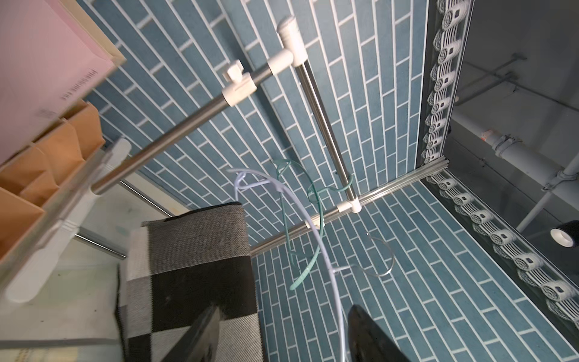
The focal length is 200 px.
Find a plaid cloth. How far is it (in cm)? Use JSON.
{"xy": [190, 260], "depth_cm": 30.6}
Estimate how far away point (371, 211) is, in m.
0.86
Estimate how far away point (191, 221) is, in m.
0.33
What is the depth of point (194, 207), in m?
0.76
